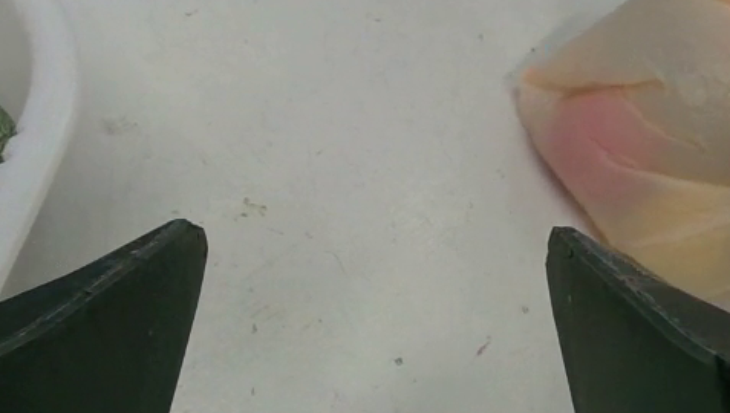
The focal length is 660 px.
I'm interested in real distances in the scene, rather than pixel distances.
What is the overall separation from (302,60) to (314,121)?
0.167ft

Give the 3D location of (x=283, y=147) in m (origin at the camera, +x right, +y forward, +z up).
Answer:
(-0.053, 0.438, 0.039)

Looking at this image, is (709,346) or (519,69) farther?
(519,69)

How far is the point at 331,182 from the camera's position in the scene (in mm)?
436

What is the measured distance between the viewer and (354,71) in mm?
478

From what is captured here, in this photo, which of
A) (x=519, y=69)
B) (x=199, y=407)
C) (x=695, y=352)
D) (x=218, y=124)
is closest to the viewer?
(x=695, y=352)

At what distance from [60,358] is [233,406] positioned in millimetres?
288

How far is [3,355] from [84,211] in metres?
0.331

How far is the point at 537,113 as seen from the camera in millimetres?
481

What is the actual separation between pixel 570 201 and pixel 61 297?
0.425m

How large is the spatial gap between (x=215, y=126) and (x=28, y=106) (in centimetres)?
18.5

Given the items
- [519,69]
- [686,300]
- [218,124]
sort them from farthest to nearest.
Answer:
1. [519,69]
2. [218,124]
3. [686,300]

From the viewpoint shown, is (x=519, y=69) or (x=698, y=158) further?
(x=519, y=69)

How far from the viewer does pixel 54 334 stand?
0.090 meters

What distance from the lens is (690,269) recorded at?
1.353 feet

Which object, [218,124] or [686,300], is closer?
[686,300]

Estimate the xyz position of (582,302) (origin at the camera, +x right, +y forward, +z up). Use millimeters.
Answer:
(40, 122, -18)

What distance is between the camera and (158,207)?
0.400 metres

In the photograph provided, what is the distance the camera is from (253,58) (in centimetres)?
46.1

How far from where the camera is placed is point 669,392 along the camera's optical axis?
0.273ft

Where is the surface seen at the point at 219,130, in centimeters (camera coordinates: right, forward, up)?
(-9.4, 43.1, 4.9)

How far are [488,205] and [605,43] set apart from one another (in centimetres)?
13.4

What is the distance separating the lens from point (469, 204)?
45.6cm
